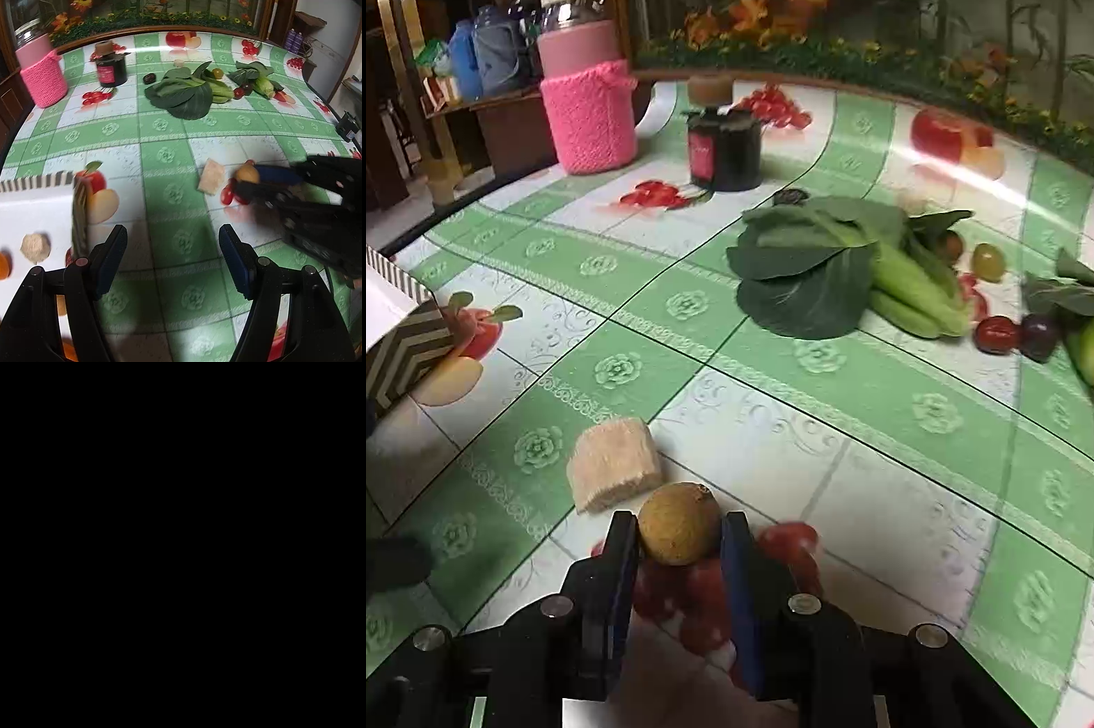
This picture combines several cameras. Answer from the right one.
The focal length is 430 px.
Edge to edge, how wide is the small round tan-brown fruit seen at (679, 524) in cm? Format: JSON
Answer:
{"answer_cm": 2.3}
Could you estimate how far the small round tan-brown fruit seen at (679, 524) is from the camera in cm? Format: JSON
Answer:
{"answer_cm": 11.0}
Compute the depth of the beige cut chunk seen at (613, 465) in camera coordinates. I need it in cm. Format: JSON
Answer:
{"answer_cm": 12.7}
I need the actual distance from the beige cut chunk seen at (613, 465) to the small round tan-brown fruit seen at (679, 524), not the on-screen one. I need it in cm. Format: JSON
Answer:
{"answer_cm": 3.0}
